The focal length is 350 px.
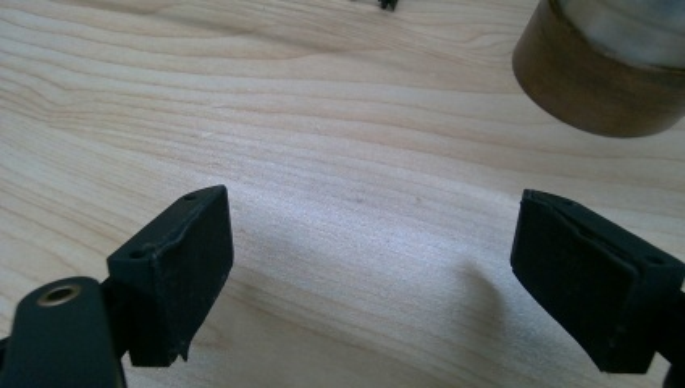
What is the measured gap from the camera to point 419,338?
100mm

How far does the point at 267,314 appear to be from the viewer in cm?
10.3

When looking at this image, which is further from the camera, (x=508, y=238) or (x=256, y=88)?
(x=256, y=88)

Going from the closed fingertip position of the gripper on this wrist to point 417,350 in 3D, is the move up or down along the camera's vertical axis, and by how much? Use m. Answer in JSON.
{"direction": "down", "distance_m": 0.035}

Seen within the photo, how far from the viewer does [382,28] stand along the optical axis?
0.166 meters

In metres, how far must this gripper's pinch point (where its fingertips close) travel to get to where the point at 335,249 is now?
0.014

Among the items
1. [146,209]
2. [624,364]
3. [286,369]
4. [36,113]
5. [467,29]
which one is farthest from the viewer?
[467,29]

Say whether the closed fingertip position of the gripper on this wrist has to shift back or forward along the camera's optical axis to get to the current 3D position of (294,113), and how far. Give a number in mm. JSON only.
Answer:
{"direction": "forward", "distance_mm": 28}

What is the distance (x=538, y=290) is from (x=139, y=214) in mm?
122

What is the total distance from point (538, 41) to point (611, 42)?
0.027 meters

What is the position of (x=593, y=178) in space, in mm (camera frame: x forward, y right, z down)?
(126, 92, -6)

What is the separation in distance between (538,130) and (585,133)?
0.060ft

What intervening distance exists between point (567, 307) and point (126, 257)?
3.52 inches

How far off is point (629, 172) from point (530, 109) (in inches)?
1.64

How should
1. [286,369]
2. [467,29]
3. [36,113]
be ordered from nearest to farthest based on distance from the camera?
1. [286,369]
2. [36,113]
3. [467,29]

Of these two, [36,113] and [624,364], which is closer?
[624,364]

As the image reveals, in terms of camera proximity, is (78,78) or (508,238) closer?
(508,238)

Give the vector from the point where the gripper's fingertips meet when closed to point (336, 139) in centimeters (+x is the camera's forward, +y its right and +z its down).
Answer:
(2.2, -1.1, -2.9)

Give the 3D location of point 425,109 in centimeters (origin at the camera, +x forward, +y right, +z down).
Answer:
(14.2, 3.4, -3.5)

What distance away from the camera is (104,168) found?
5.00 inches

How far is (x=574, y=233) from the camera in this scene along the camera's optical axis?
73 millimetres

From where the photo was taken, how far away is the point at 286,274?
0.357 ft

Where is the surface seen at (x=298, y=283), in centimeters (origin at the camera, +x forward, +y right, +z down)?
(10.7, -1.3, 2.7)

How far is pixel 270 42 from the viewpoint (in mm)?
160

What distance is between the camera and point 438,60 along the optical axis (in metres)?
0.155

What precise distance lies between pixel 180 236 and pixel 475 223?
0.298 feet

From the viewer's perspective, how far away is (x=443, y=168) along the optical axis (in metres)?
0.128
